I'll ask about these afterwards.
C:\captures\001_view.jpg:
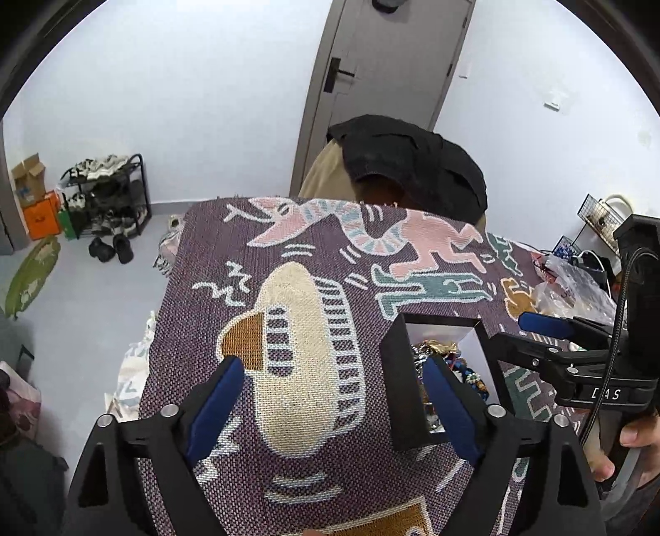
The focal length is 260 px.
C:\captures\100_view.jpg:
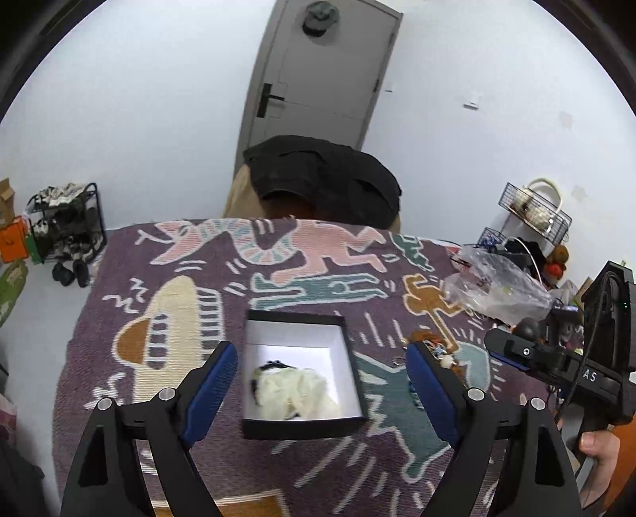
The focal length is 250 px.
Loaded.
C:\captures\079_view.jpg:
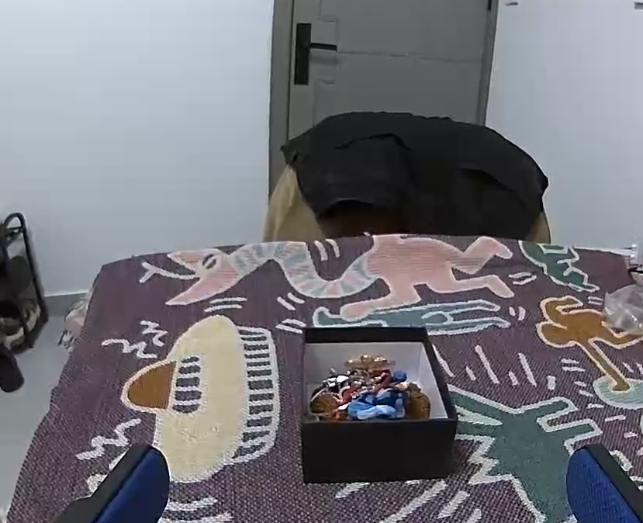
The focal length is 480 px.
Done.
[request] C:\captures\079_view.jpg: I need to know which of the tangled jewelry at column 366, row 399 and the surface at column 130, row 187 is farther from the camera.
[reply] surface at column 130, row 187
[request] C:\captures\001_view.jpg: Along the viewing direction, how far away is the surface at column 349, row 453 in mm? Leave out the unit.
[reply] 169
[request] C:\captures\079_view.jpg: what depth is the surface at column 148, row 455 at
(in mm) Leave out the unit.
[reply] 100
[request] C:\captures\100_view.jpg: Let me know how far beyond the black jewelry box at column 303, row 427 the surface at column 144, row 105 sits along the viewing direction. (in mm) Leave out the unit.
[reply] 729
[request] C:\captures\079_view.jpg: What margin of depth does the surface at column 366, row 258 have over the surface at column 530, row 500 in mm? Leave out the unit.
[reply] 327
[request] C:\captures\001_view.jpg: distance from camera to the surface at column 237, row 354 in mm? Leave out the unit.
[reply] 216
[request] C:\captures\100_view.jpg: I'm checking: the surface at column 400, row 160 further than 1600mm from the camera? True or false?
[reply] False
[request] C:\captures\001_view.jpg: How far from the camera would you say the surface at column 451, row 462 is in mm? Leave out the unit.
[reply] 168
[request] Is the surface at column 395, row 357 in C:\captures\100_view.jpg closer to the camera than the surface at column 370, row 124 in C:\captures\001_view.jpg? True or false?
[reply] True
